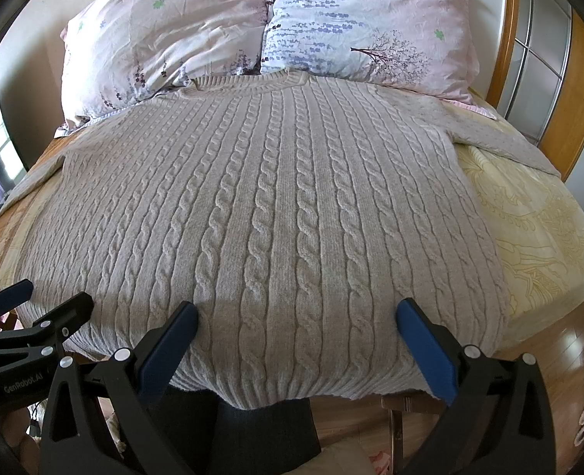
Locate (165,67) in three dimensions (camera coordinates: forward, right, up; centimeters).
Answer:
(30.7, -23.6, 31.0)

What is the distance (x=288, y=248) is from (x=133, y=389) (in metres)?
0.102

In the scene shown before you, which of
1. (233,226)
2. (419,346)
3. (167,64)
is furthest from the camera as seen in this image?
(167,64)

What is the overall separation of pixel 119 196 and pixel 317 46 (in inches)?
14.14

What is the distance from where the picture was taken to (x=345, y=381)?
0.096 m

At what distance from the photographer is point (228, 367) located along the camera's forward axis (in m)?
0.096

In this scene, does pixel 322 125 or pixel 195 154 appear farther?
pixel 322 125

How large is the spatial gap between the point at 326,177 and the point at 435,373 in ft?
0.468

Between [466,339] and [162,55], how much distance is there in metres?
0.557

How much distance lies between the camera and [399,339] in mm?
100

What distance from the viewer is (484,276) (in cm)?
11.3

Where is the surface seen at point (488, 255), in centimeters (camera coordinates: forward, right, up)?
(12.2, 13.6, -1.3)

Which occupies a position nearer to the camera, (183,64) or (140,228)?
(140,228)

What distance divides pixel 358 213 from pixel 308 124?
0.421 feet

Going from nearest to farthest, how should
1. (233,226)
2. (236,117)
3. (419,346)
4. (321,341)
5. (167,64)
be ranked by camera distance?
(419,346) → (321,341) → (233,226) → (236,117) → (167,64)

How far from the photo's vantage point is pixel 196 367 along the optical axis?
0.095 m

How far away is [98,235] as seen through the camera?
14.2 centimetres

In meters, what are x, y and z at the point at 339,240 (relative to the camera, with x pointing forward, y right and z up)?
(0.134, 0.027, -0.002)

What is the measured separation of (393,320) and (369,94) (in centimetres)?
30.3

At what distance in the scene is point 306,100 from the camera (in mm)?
268

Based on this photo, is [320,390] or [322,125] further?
[322,125]

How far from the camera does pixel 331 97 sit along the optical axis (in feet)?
0.888

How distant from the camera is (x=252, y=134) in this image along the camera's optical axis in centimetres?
21.7
